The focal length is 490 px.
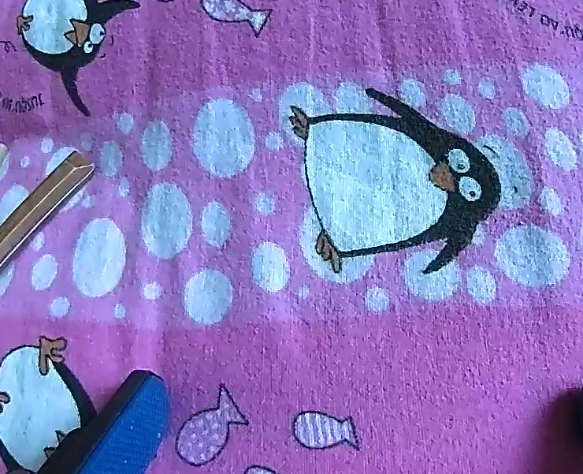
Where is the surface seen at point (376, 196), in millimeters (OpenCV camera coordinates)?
(22, -11, 126)

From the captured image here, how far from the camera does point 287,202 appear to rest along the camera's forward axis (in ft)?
0.428

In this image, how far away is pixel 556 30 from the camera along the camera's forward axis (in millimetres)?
125

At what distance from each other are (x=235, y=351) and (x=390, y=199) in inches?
2.17

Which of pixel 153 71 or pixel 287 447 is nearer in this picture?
pixel 287 447

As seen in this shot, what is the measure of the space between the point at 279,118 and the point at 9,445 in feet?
0.391

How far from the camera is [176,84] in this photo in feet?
0.480

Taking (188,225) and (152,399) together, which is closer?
(152,399)

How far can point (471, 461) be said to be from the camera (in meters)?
0.091

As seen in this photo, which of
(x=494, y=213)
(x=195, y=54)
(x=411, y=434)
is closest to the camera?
(x=411, y=434)

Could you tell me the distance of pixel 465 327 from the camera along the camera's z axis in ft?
0.352

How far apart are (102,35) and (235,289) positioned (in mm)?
103

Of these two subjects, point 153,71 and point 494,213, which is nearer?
point 494,213

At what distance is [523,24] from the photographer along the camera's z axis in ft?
0.419

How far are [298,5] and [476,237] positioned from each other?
8.9cm

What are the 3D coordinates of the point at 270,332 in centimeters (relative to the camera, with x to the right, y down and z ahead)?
(-0.5, 2.3, 11.5)

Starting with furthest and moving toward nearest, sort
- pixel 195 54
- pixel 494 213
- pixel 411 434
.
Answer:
1. pixel 195 54
2. pixel 494 213
3. pixel 411 434

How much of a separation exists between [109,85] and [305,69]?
0.067 metres

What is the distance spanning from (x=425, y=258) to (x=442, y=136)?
0.117 feet

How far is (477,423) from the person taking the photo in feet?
0.313

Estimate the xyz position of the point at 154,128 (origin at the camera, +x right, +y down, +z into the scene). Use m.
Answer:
(-0.044, -0.034, 0.147)

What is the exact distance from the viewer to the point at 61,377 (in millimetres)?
116

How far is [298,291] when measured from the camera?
0.119 m
